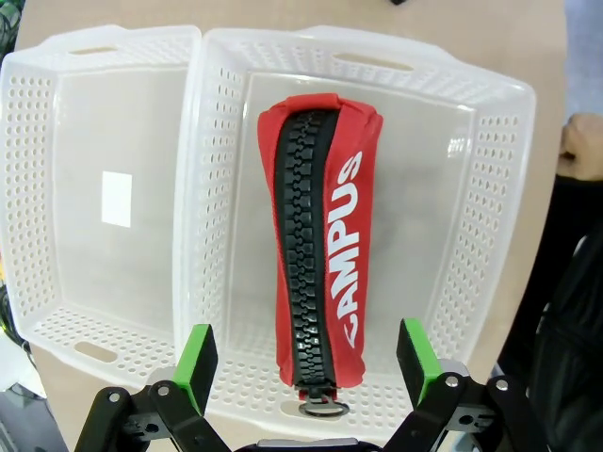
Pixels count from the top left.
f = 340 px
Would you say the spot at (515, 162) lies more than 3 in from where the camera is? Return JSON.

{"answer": true}

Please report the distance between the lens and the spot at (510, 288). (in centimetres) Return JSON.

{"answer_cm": 27.5}

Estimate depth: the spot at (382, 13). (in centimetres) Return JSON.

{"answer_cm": 23.1}

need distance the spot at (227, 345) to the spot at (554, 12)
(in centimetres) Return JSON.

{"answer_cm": 45.4}

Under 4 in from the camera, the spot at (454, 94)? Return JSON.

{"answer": false}

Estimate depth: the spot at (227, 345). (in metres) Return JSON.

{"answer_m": 0.316}

